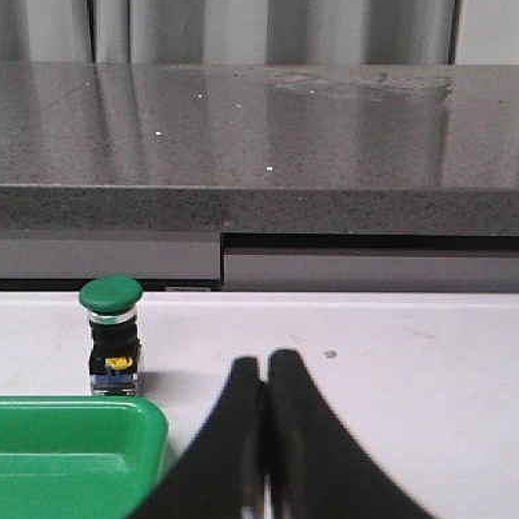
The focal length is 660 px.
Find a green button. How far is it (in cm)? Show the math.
Position in the image: (108, 295)
Endpoints: (79, 295), (142, 295)
Span in the image = 142 − 79 = 63 px
Physical span ≈ 3.7 cm
Depth = focal length × physical span / span in the image = 660 × 3.7 / 63 = 38.8 cm
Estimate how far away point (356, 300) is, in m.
0.550
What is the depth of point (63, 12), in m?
1.065
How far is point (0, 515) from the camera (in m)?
0.342
